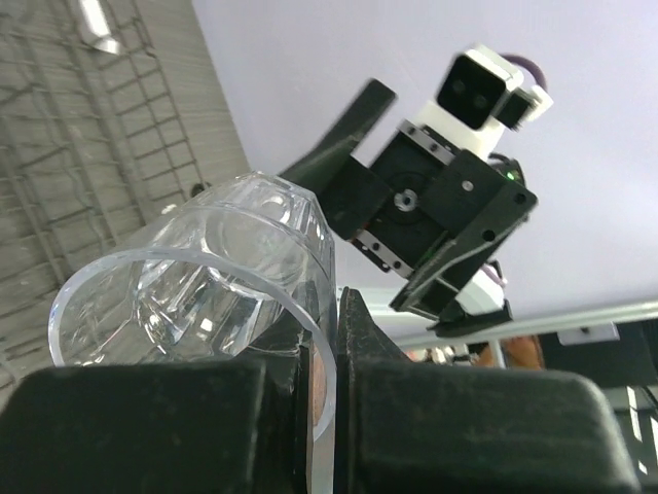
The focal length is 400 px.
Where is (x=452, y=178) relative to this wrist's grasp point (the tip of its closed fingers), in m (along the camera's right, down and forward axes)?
(0.084, -0.063, 0.116)

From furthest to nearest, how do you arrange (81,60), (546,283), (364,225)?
1. (546,283)
2. (81,60)
3. (364,225)

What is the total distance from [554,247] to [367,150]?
0.408 m

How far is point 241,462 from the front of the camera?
0.106 feet

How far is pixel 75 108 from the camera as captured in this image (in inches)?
18.50

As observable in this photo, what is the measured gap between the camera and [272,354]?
8.4 centimetres

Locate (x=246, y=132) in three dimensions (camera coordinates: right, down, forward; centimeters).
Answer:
(-17.7, -24.8, 85.7)

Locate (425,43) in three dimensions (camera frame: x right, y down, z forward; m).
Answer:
(0.174, -0.371, 0.724)

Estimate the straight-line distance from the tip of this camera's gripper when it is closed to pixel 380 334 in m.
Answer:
0.055

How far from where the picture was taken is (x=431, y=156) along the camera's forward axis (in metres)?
0.276

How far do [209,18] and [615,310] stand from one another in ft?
3.246

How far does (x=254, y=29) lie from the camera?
793 millimetres

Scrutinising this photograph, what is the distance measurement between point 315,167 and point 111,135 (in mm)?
396

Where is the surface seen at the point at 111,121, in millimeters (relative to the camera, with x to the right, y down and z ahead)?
(-282, -164, 516)

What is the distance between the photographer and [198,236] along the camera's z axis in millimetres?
109

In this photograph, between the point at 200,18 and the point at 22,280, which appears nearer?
the point at 22,280

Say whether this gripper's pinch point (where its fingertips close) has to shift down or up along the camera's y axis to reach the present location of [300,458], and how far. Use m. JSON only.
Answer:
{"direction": "down", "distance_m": 0.018}

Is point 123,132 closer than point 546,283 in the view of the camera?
Yes

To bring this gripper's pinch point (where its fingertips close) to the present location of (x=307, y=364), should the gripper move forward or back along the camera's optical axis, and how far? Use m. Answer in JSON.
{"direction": "back", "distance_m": 0.070}

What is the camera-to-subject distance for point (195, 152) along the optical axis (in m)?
0.669

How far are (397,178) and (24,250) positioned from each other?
358 millimetres

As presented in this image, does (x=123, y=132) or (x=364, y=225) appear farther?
(x=123, y=132)

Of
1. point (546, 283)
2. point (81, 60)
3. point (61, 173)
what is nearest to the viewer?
point (61, 173)

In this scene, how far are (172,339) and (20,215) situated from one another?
1.141ft

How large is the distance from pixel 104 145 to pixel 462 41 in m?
0.606

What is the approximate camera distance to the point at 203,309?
15.0 cm

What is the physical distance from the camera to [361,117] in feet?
0.871
